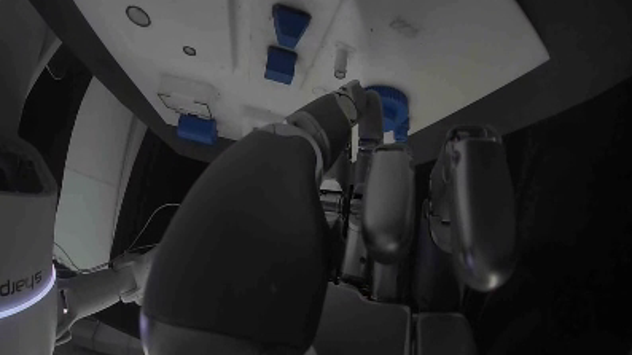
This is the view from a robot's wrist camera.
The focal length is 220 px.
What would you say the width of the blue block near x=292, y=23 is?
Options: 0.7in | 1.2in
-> 0.7in
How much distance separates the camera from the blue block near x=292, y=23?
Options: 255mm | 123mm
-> 123mm
